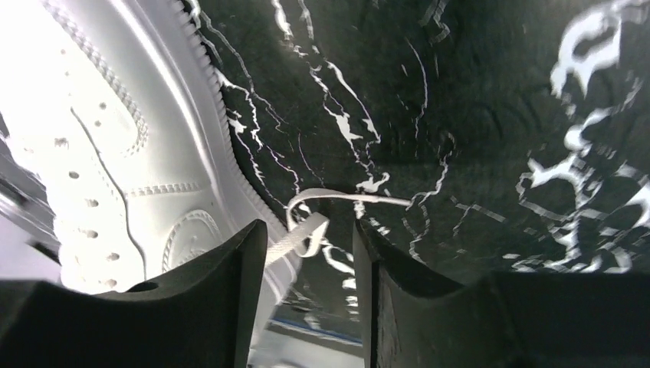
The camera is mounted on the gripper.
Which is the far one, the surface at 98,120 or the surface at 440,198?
The surface at 440,198 is deeper.
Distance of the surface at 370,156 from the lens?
It's about 16.6 centimeters away.
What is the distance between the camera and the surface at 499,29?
Estimated at 10.5 centimeters.
